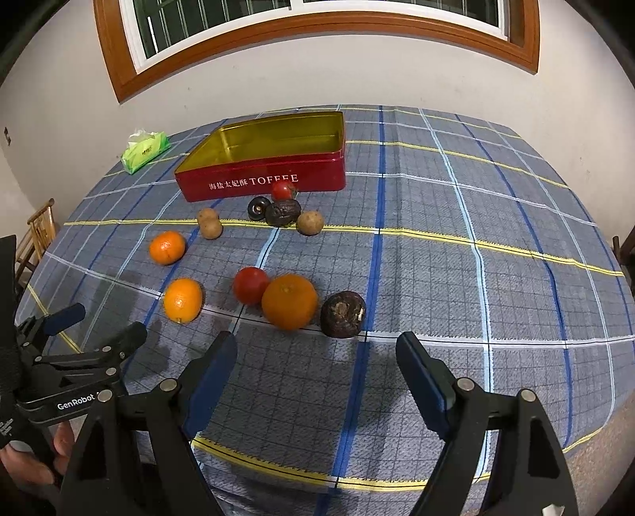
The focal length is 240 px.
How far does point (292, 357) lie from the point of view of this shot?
17.3 centimeters
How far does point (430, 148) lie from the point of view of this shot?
34.8 centimeters
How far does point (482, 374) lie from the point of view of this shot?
14.2 centimeters
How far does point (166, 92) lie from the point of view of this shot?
59.8 centimeters
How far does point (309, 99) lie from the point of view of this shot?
62.8 centimeters
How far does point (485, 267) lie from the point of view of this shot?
19.8 centimeters
